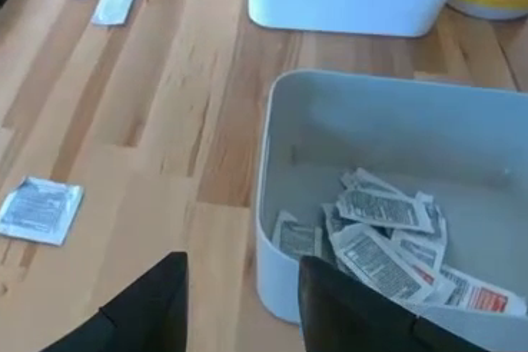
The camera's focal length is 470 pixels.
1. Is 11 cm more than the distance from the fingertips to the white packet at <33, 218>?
no
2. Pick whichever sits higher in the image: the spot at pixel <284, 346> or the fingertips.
the fingertips
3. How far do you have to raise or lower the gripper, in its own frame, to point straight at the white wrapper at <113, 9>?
up by 7.8 cm
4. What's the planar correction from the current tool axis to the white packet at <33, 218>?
left by 13.2 cm, down by 6.4 cm
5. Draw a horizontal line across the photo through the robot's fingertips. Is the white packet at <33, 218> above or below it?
above
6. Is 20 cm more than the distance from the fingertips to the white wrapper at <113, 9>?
no
